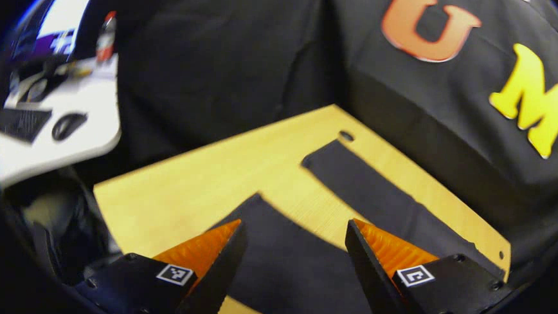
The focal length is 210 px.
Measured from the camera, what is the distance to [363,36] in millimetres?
522

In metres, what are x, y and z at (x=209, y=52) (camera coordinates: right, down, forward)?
(-0.235, -0.374, 0.559)

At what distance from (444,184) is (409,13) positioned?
2.188ft

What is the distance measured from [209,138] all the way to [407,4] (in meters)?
0.92

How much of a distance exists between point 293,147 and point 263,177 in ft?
0.41

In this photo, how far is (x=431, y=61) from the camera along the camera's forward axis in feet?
1.37

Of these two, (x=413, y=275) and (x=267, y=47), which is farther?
(x=267, y=47)

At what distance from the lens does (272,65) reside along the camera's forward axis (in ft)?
2.21

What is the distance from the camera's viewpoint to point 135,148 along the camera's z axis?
2.183ft

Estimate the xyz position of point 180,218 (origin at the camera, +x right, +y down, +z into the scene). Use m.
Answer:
(-0.133, 0.095, 0.244)

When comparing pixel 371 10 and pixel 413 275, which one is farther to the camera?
pixel 371 10

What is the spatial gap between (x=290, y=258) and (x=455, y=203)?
22.21 inches

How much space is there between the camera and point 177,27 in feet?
1.47

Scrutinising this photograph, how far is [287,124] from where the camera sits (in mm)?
515

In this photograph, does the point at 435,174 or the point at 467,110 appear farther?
the point at 435,174

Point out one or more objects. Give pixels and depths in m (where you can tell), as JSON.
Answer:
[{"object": "wooden table", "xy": [194, 184], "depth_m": 0.295}, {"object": "white desk", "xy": [59, 126]}]

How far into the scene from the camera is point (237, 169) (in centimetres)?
34.5

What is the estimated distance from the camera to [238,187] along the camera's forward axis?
0.32m
